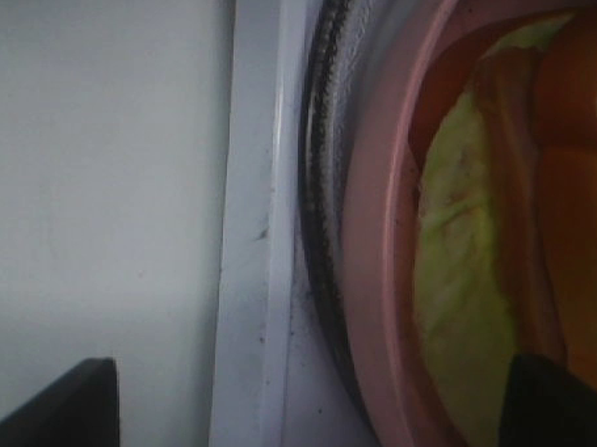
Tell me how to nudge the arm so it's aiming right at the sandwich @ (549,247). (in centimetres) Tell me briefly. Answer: Move the gripper 6.7 cm right and 0.4 cm up.
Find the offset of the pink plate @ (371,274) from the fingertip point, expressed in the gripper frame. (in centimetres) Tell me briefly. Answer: Approximately 1.4 cm right, 1.0 cm up and 3.6 cm forward.
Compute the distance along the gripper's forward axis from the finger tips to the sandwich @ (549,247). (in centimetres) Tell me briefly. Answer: Looks like 6.6 cm.
